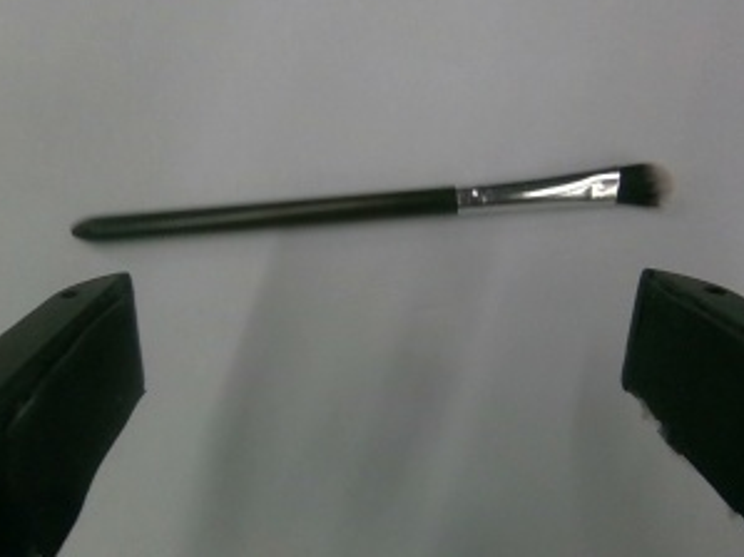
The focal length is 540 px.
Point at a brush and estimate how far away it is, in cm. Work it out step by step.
Position in the image: (630, 185)
Endpoints: (82, 220), (668, 183)
Span in pixels = √((668 − 82)² + (220 − 183)²) = 587 px
True span ≈ 15.9 cm
Distance = focal length × true span / span in pixels = 540 × 15.9 / 587 = 14.6 cm
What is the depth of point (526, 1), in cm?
14.8
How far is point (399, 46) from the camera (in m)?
0.149
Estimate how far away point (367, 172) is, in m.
0.147
